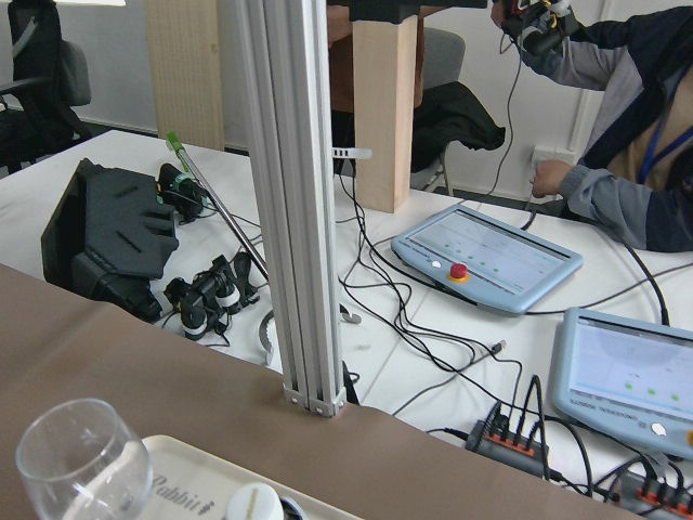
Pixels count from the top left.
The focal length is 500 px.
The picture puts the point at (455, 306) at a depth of 86.4 cm.
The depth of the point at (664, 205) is 95.7 cm.
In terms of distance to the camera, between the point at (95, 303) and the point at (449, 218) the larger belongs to the point at (449, 218).
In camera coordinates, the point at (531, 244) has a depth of 95.3 cm.
